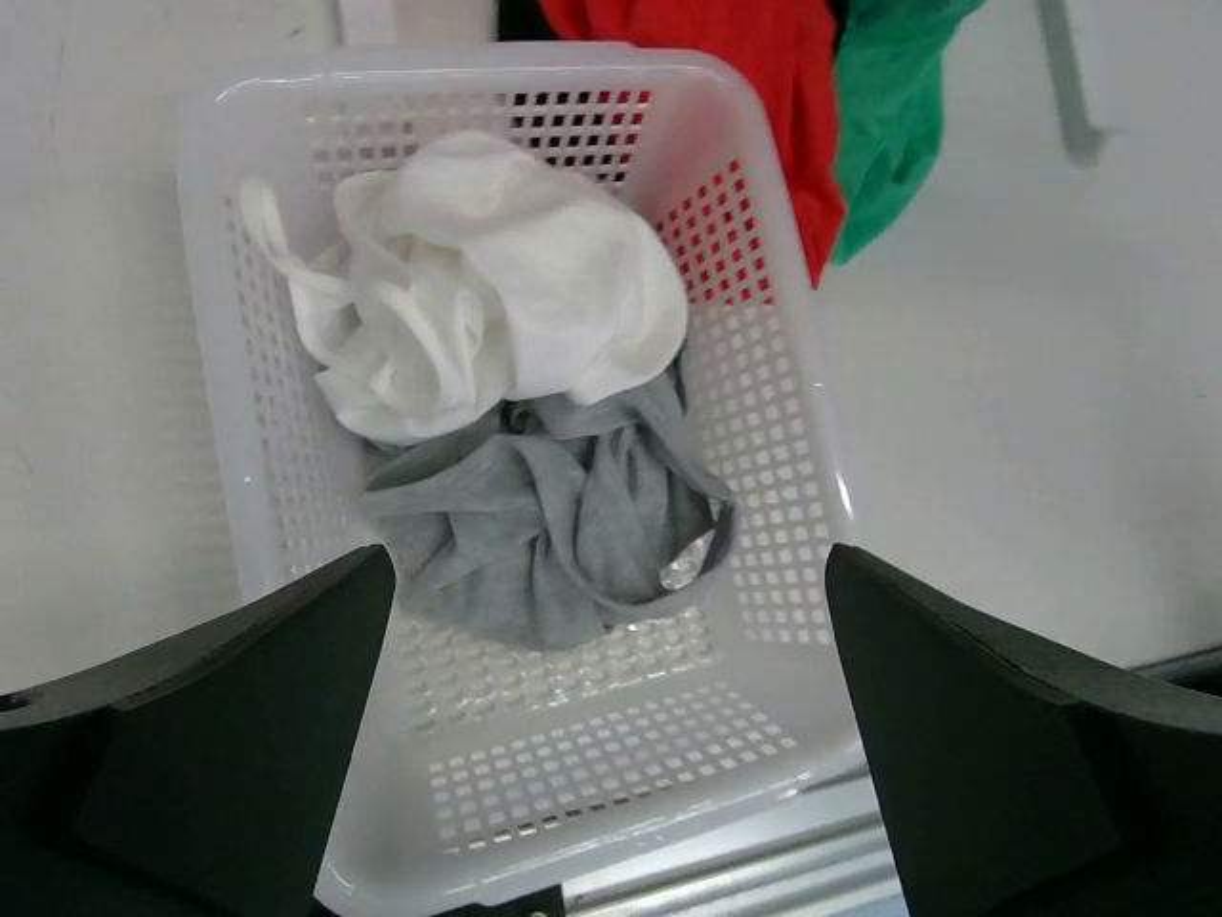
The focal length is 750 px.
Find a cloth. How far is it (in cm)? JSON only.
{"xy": [489, 277], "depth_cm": 29.5}
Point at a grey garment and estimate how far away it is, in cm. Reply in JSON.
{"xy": [531, 524], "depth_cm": 37.0}
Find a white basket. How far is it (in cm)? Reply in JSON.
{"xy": [510, 772], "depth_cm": 35.6}
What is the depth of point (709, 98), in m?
0.37
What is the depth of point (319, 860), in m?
0.12
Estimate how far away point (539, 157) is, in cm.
38.7
